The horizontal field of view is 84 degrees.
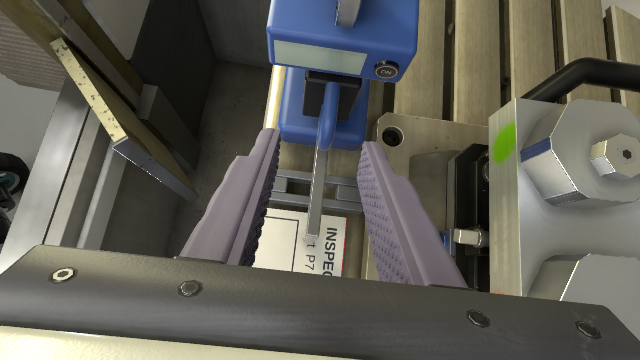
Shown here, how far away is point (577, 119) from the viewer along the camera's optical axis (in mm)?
186

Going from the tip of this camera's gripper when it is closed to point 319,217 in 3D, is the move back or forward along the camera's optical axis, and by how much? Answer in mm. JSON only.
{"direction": "forward", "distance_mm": 54}

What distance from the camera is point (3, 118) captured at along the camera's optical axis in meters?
1.18

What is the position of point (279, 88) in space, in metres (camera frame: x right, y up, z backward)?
(-0.040, 0.091, -0.358)

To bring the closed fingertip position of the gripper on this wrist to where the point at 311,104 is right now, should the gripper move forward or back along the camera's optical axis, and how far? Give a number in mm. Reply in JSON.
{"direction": "forward", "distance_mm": 69}

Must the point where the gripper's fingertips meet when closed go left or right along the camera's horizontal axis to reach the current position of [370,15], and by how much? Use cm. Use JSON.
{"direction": "right", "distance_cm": 3.0}

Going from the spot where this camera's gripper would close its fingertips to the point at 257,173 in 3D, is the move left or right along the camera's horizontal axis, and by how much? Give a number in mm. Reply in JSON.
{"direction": "left", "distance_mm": 25}

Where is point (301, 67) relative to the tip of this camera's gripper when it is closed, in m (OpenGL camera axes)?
(-0.012, 0.060, -0.030)

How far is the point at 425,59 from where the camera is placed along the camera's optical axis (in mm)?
381

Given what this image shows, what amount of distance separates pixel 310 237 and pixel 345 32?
142 millimetres

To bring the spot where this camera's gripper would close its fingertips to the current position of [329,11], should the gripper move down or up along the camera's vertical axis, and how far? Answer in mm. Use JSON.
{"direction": "up", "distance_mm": 84}

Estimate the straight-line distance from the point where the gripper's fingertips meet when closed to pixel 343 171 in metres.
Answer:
0.14

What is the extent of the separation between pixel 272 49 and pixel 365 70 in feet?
0.20

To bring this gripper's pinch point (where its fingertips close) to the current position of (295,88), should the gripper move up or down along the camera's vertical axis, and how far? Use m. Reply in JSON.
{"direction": "up", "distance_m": 0.067}

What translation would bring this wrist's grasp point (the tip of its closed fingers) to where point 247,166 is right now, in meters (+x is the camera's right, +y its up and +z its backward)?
(-0.030, -0.009, 0.059)

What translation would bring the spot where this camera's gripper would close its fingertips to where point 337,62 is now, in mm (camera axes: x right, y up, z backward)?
(11, 59, -18)

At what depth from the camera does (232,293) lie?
0.07m

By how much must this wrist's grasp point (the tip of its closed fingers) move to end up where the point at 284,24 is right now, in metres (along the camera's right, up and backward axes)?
(-0.020, 0.075, 0.002)

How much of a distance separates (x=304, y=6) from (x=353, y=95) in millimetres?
70

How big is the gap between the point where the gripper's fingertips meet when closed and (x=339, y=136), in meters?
0.11
